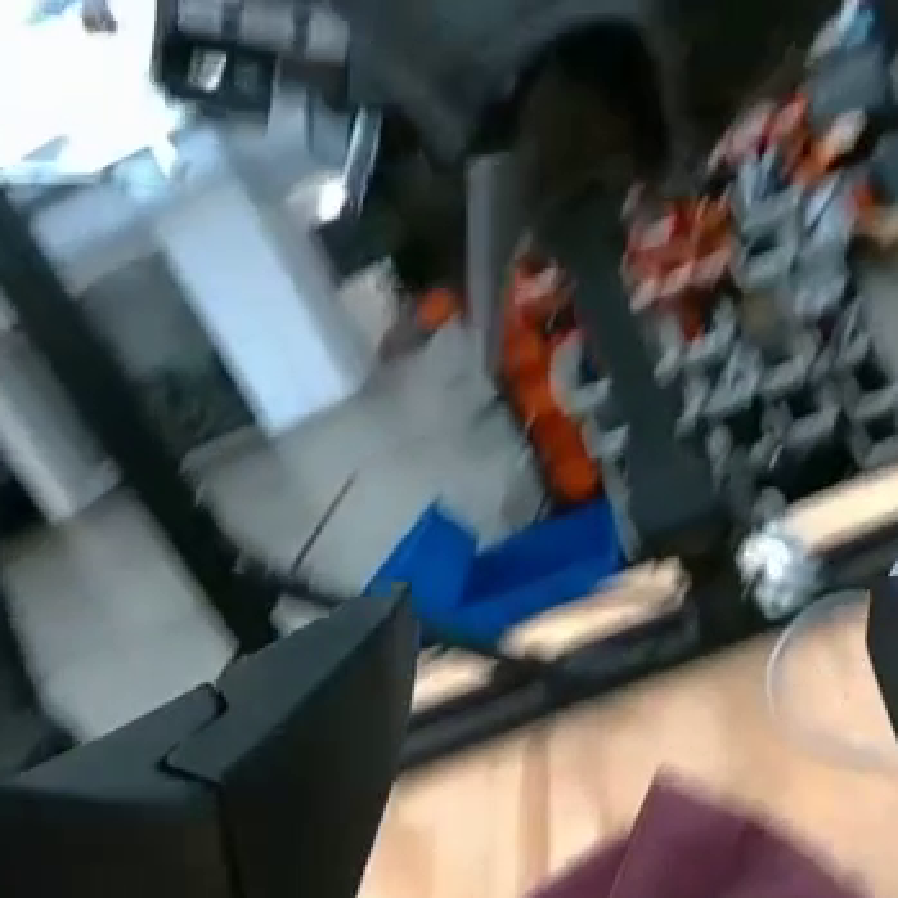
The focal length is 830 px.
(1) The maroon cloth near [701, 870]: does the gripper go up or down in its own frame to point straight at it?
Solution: For pointing at the maroon cloth near [701, 870], the required vertical shift in the gripper frame is down.
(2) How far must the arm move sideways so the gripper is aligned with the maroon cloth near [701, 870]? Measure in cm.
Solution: The lateral shift required before the jaws line up with the maroon cloth near [701, 870] is 6.9 centimeters to the right.
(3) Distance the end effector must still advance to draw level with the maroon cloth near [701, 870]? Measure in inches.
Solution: For the fingertips to be even with the maroon cloth near [701, 870], the arm must advance 10.3 inches.
